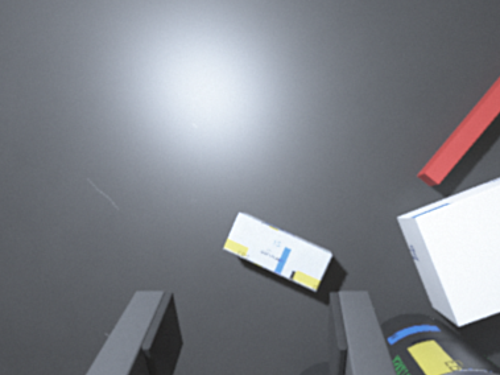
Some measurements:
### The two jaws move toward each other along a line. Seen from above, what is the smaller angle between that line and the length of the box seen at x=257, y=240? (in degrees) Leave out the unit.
24

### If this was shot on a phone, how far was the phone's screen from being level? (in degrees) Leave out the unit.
10

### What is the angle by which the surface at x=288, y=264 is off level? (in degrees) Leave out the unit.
0

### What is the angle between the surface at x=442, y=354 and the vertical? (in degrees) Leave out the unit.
0

